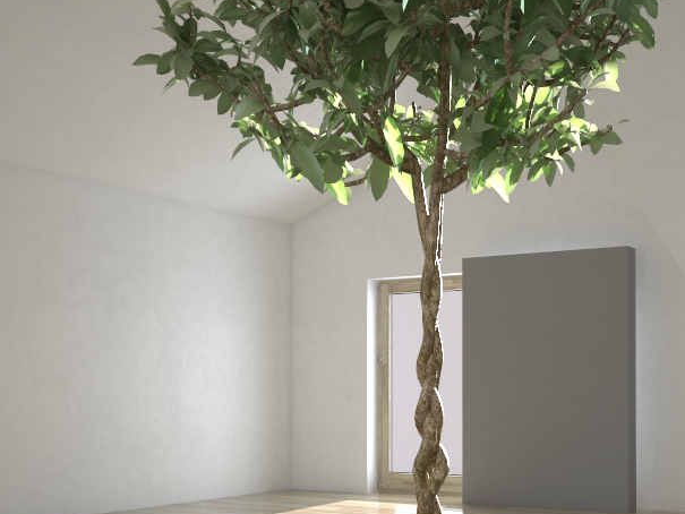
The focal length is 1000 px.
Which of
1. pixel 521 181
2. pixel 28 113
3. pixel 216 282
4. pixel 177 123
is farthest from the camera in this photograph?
pixel 216 282

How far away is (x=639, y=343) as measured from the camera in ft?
27.6

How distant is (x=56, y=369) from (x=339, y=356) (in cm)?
296

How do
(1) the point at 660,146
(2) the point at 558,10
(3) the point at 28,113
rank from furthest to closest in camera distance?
(3) the point at 28,113 > (1) the point at 660,146 > (2) the point at 558,10

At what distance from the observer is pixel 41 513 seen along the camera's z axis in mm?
8137

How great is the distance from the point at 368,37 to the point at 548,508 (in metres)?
7.61

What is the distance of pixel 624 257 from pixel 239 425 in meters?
4.13

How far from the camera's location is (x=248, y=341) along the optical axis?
10.2 meters

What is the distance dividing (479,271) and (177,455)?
3.23 meters

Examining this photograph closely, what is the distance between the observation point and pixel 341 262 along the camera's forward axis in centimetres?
1043

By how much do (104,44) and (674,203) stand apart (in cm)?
391

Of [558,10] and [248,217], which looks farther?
[248,217]

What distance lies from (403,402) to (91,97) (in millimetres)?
4189

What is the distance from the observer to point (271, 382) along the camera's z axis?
34.2ft

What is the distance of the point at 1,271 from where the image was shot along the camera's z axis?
8106 mm

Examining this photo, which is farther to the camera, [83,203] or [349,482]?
[349,482]

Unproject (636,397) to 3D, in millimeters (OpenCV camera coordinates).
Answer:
(2522, 1196, 8358)

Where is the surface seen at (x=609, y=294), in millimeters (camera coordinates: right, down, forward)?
(2242, 303, 8299)

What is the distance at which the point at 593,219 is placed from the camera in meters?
8.80

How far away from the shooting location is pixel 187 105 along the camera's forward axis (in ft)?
26.8

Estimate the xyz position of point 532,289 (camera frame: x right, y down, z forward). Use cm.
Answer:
(166, 27, 875)

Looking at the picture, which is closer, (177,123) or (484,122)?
(484,122)

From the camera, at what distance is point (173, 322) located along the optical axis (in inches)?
372
